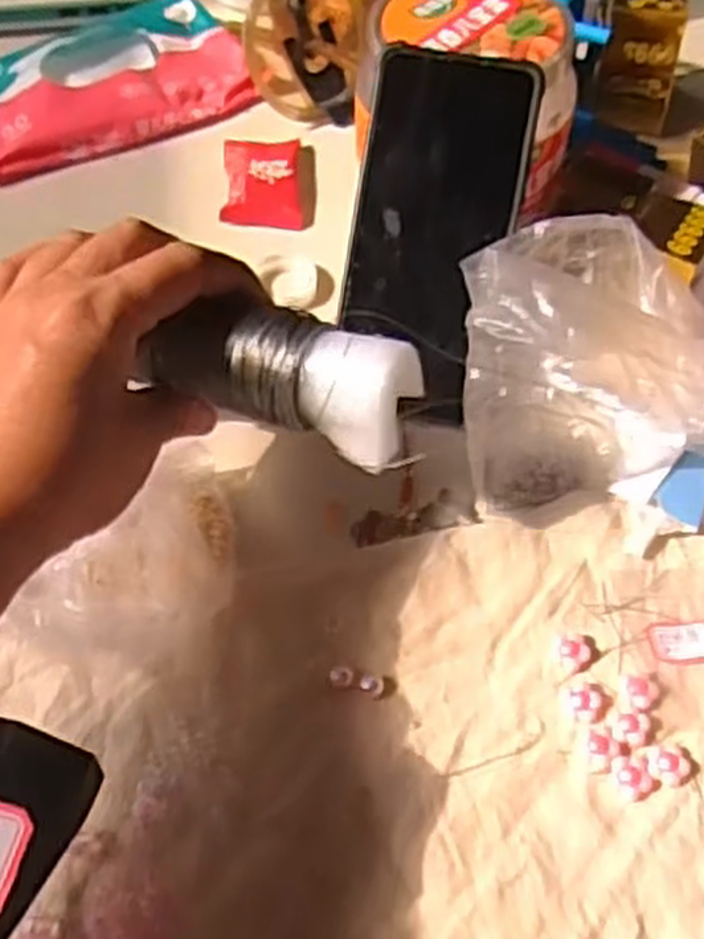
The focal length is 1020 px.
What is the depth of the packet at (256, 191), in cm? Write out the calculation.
Edges: (261, 142), (261, 228)
Physical span across the line of sight: about 4.7 cm
Span in pixels = 228 - 142 = 86 px
Depth = focal length * physical span / span in pixels = 1020 * 4.7 / 86 = 55.7 cm
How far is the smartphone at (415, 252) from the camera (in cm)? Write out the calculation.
Edges: (472, 56), (410, 415)
Physical span across the line of sight: about 16.5 cm
Span in pixels = sqrt((472 - 410)^2 + (415 - 56)^2) = 364 px
Depth = focal length * physical span / span in pixels = 1020 * 16.5 / 364 = 46.2 cm
